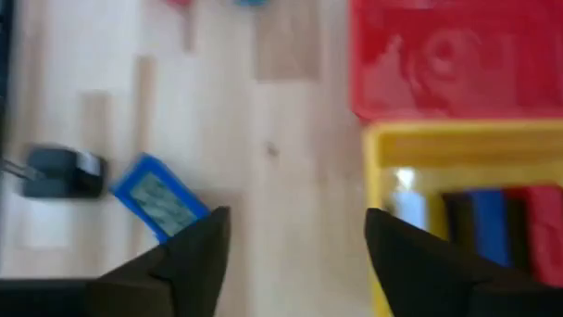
<question>Suppose I mirror this picture across its horizontal axis. Would the red tray at (458, 58) then appear on the left or right?</question>
<answer>right</answer>
<question>Would cropping away the right half of the photo leave the blue clock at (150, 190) in it?</question>
<answer>yes</answer>
